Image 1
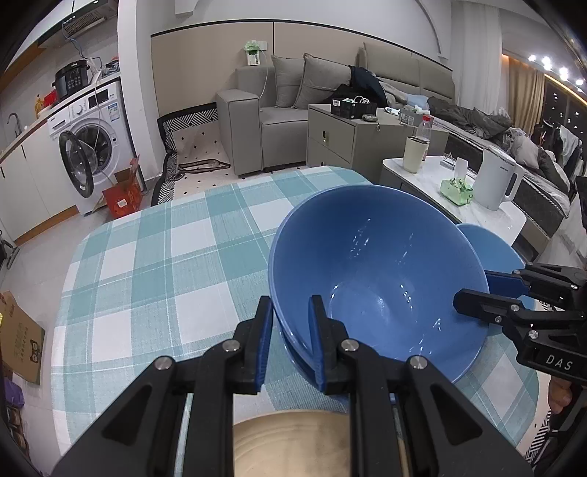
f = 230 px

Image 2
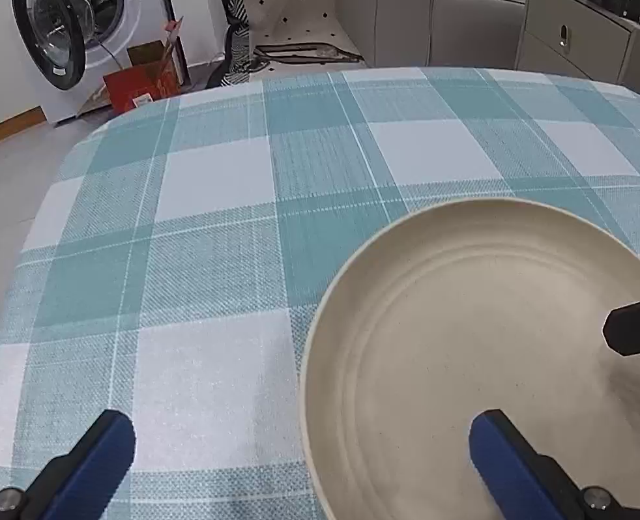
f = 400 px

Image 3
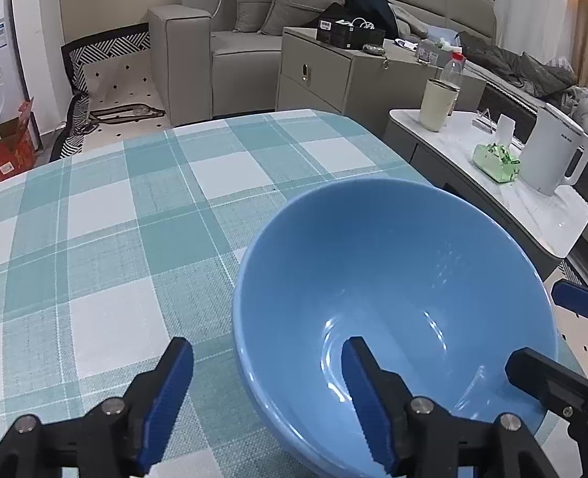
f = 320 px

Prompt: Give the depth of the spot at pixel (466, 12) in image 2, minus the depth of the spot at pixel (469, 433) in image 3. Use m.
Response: 0.972 meters.

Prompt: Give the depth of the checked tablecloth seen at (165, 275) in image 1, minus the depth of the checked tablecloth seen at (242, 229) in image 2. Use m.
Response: 0.066 meters.

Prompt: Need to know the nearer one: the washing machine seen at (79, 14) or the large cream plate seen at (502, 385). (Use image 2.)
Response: The large cream plate.

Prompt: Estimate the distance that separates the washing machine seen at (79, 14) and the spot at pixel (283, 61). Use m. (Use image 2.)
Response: 0.792 meters.

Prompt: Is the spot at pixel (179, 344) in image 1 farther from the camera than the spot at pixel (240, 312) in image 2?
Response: Yes.

